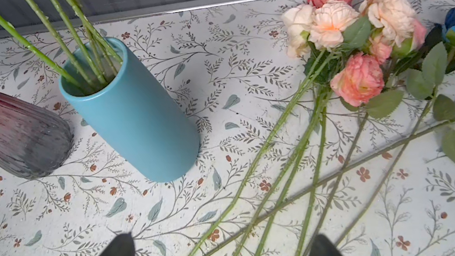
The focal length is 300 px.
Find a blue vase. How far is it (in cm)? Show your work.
Position in the image: (134, 113)
Edges: (107, 142), (163, 88)
Apparent size = sqrt((163 - 107)^2 + (142 - 88)^2) = 78 px
Real size ≈ 8.0 cm
Depth = focal length * real size / apparent size = 300 * 8.0 / 78 = 30.8 cm
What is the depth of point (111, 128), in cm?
29.1
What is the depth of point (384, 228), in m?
0.350
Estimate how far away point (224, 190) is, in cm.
41.0
